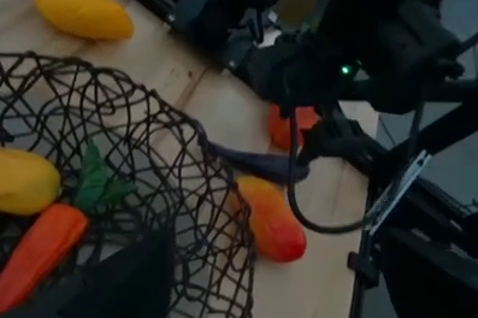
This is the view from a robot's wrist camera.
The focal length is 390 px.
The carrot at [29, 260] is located 10.8 inches from the end effector's fingertips.
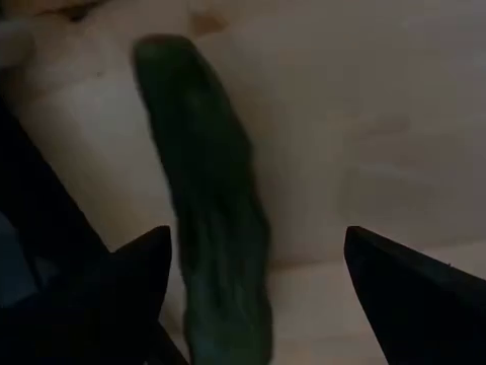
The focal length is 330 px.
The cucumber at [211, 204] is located 0.9 inches from the end effector's fingertips.
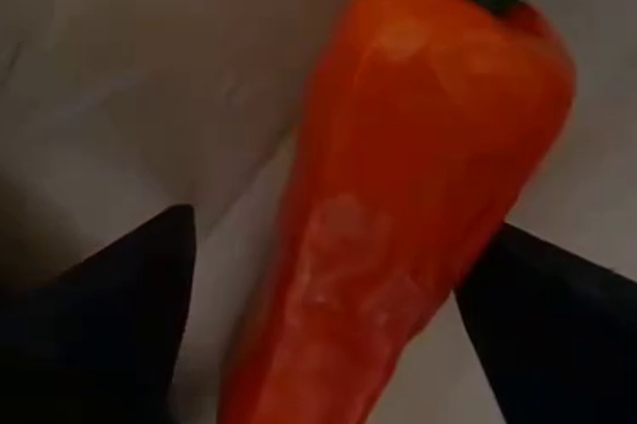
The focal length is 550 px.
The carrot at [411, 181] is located 1.6 inches from the end effector's fingertips.
